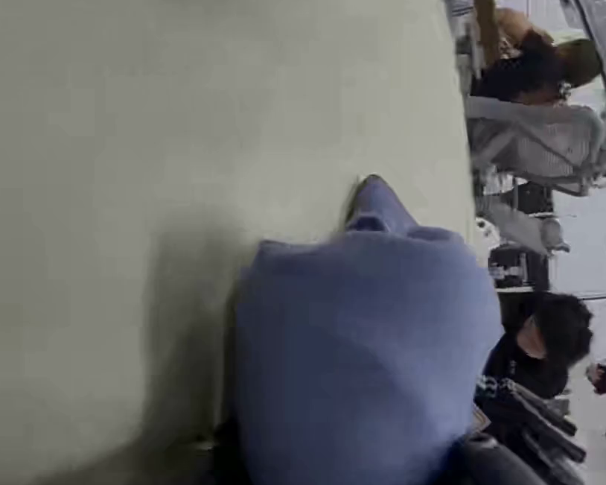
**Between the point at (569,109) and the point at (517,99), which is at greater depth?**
The point at (517,99).

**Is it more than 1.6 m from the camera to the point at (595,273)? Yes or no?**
Yes.

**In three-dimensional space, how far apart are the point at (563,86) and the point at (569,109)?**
~0.38 m.

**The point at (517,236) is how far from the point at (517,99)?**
~0.85 m.

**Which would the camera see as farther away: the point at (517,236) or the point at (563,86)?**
The point at (517,236).

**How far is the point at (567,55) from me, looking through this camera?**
~1.41 m.

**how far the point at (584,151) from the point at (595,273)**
~3.69 m.

